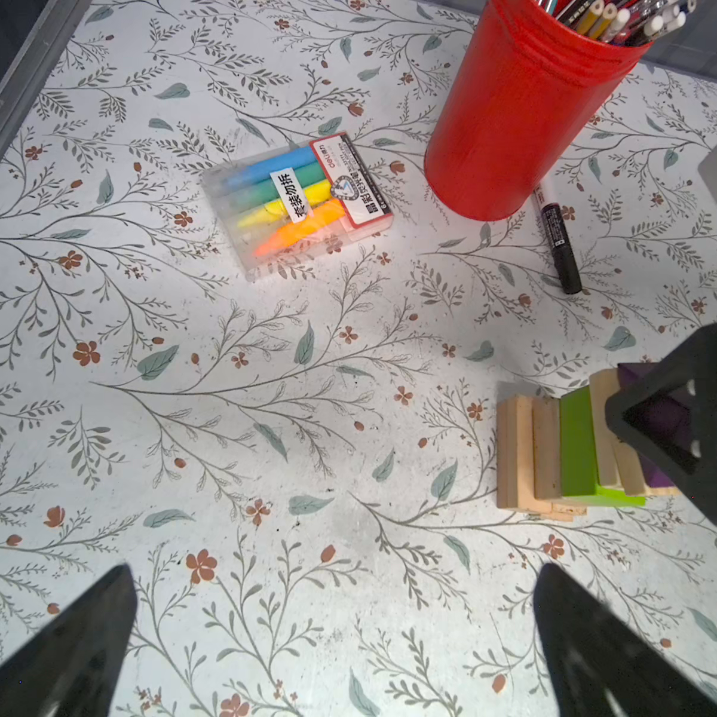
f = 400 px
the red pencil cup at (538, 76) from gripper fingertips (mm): 311
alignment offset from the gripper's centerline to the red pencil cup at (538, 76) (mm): 137 to the right / 124 up
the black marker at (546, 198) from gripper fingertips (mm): 400
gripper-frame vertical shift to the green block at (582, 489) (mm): 76 down
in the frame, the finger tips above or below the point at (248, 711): above
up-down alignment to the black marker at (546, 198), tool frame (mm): 44 up
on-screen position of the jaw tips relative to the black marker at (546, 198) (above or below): below
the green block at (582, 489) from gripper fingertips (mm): 195
